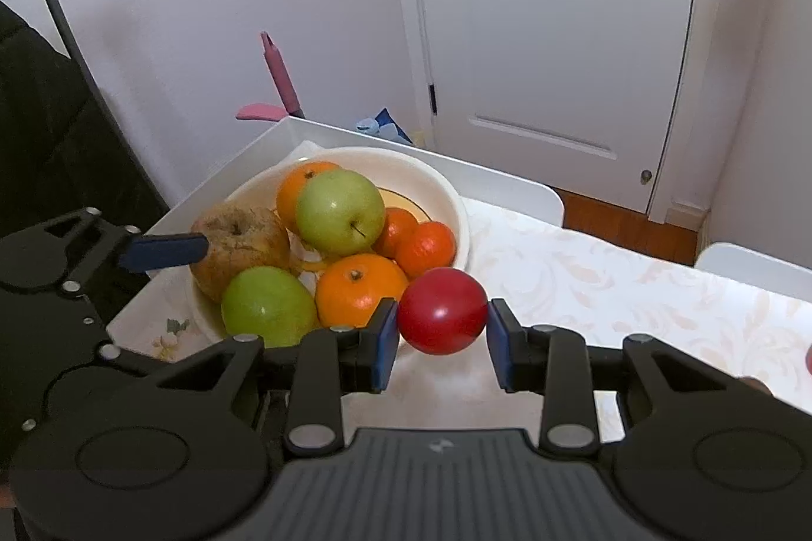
| width (the red round fruit seen at 441,309) (centimetres) | 2.7 |
| camera depth of the red round fruit seen at 441,309 (centimetres) | 13.0 |
